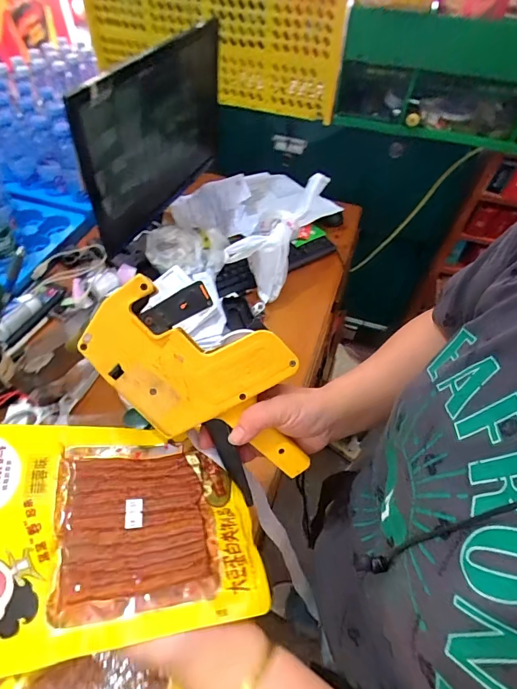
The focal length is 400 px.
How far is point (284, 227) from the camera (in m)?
0.749
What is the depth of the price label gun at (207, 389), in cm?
35.5
